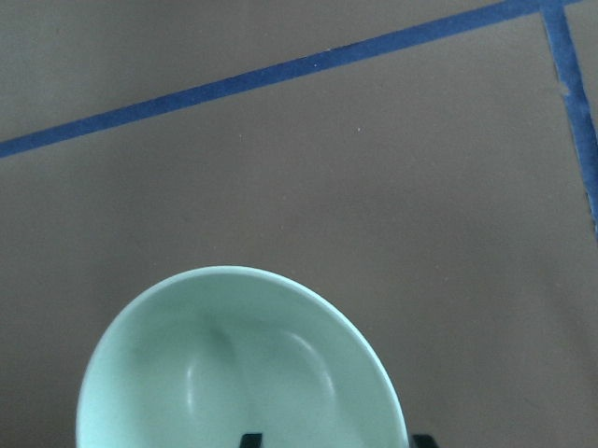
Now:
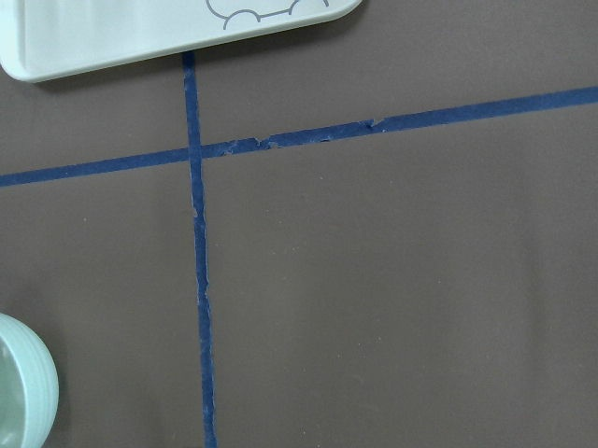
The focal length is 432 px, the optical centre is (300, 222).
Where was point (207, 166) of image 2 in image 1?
[577, 16]
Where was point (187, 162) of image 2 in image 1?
[537, 16]
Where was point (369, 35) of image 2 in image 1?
out of view
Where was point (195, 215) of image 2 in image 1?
[567, 92]
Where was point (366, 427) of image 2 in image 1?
out of view
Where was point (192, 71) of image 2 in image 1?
out of view
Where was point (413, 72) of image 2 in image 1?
out of view
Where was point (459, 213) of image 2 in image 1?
out of view
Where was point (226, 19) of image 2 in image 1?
out of view
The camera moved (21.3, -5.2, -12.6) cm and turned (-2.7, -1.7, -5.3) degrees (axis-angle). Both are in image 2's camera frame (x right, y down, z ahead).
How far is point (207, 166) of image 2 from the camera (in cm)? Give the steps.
In image 1: (577, 16)
Lens distortion: small
Corrected for the turn = (577, 16) rotated by (2.7, 1.7, 5.3) degrees = (622, 14)
Shift in x = 622 − 207 = 415 px
Pixels from centre = 622 − 300 = 322 px
Depth = (focal length × move right − pixels from centre × move ahead) ÷ shift = (432 × 21.3 − 322 × (-12.6)) ÷ 415 = (9201.6 − (-4057.2)) ÷ 415 = 13258.8 ÷ 415 = 31.9 cm
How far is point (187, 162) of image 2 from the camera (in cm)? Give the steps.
In image 1: (537, 16)
Lens distortion: small
Corrected for the turn = (537, 16) rotated by (2.7, 1.7, 5.3) degrees = (580, 11)
Shift in x = 580 − 187 = 393 px
Pixels from centre = 580 − 300 = 280 px
Depth = (focal length × move right − pixels from centre × move ahead) ÷ shift = (432 × 21.3 − 280 × (-12.6)) ÷ 393 = (9201.6 − (-3528)) ÷ 393 = 12729.6 ÷ 393 = 32.4 cm
